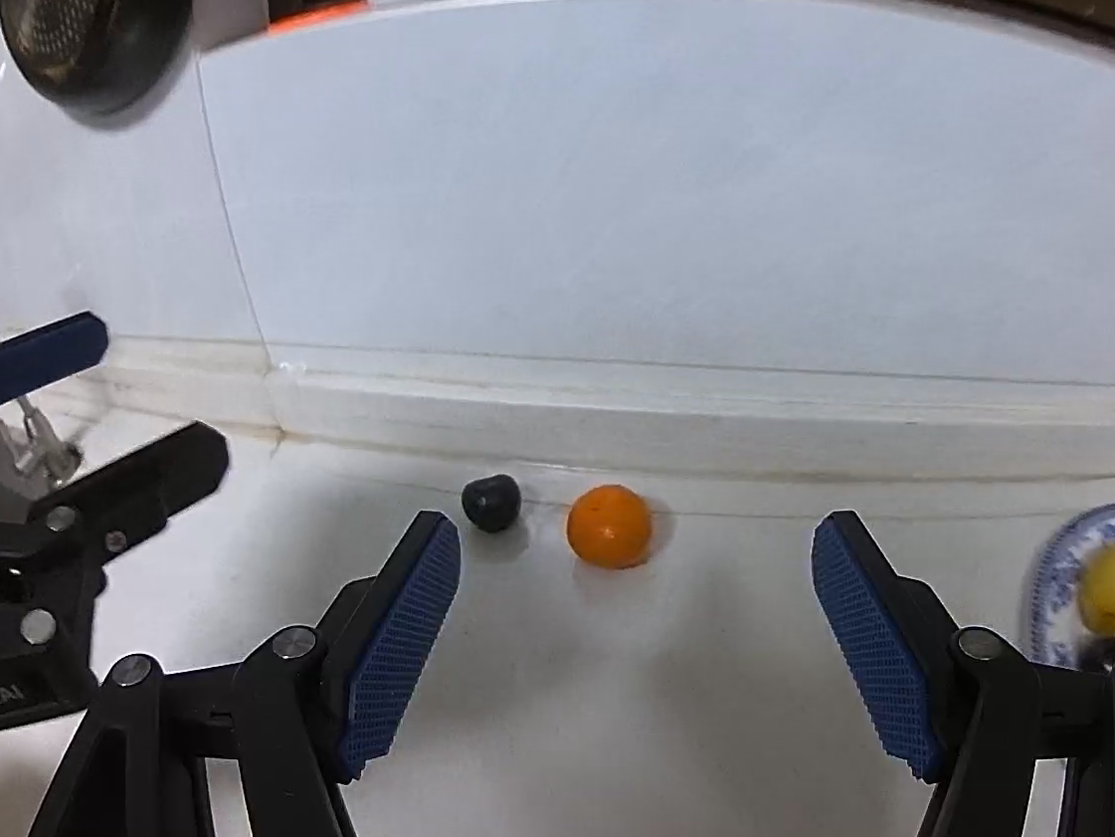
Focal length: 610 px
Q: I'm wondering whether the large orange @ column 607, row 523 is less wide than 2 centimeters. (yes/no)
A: no
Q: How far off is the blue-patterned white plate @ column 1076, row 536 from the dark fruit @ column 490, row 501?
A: about 30.6 centimeters
